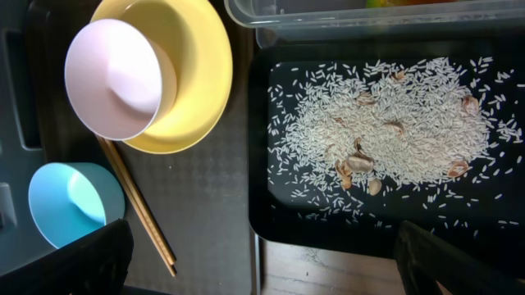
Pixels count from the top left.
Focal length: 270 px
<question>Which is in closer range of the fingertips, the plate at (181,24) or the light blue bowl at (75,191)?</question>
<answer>The plate.</answer>
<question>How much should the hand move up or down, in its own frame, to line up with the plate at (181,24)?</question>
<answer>Up by 2.9 inches.</answer>
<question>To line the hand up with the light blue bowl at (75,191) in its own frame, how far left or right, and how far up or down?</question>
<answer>Left by 10.2 inches / down by 5.5 inches.</answer>
